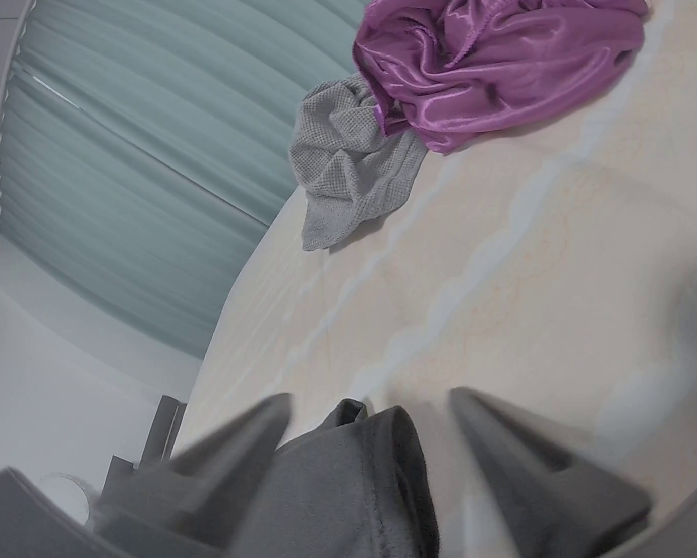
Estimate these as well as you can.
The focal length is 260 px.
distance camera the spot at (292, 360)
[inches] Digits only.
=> 8.7
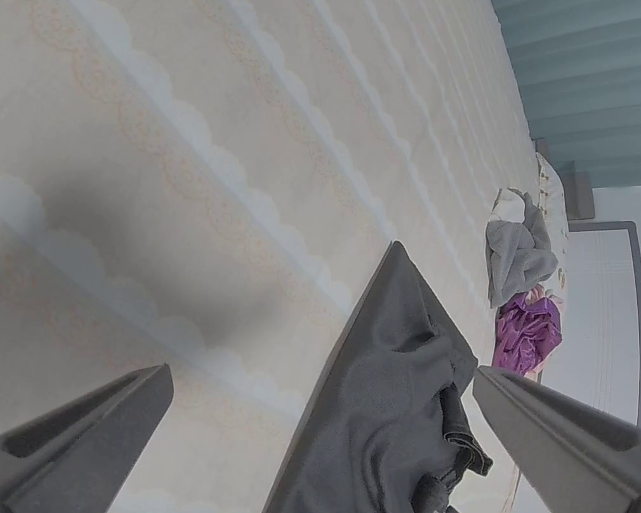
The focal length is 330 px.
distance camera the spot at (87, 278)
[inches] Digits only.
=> 4.3
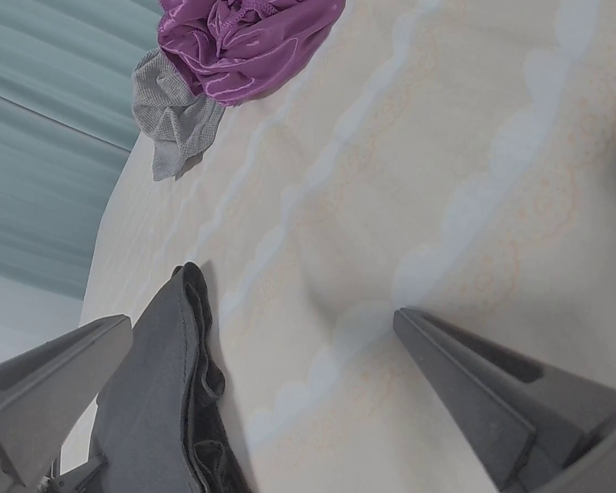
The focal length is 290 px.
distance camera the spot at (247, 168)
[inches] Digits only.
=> 8.2
